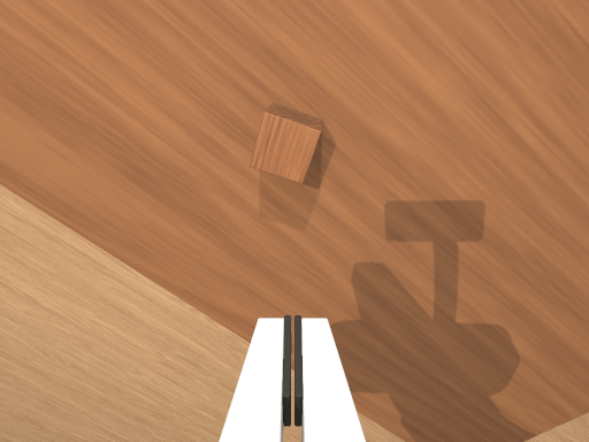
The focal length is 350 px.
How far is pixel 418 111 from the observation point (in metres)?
0.20

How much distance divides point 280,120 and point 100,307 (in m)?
1.36

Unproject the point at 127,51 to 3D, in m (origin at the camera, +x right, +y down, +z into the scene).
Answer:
(-0.095, -0.097, 0.199)

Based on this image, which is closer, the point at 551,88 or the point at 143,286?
the point at 551,88

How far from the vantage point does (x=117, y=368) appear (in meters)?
1.44

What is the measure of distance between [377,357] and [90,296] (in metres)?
1.27

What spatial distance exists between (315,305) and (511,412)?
0.21 meters

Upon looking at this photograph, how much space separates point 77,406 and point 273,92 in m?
1.92

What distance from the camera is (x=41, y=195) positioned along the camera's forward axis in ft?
0.82

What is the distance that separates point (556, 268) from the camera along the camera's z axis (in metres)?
0.24

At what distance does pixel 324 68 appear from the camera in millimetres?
194

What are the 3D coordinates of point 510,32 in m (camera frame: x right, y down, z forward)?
(0.110, -0.096, 0.179)

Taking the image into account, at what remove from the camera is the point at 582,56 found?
0.592 ft

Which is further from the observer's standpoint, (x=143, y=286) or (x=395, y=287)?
(x=143, y=286)

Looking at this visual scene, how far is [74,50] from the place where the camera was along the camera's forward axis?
0.20 metres

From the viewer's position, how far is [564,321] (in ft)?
0.85

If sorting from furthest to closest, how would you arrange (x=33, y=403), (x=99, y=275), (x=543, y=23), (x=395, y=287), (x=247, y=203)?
(x=33, y=403), (x=99, y=275), (x=395, y=287), (x=247, y=203), (x=543, y=23)
